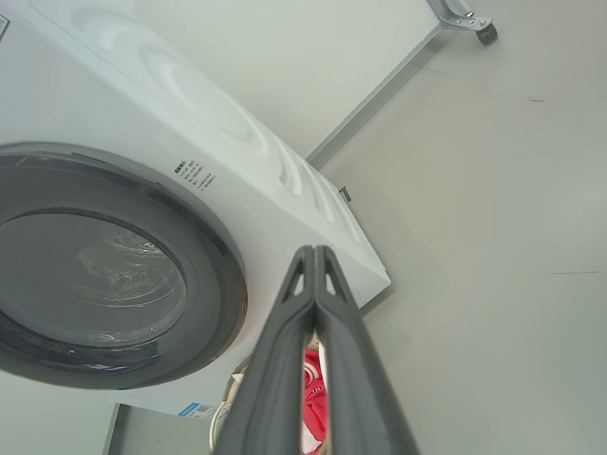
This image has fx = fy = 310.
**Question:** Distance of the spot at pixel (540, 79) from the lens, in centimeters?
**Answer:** 64 cm or so.

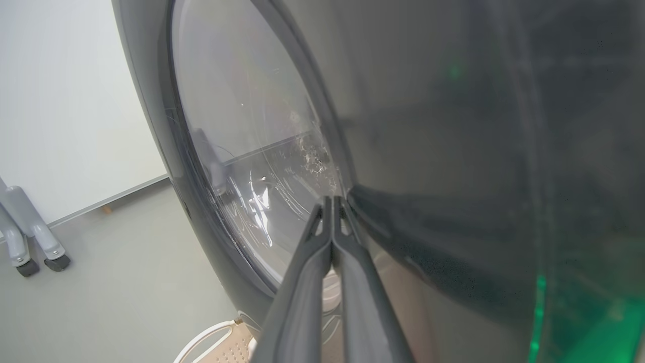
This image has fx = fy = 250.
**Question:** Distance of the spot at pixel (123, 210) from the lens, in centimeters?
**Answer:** 99 cm or so.

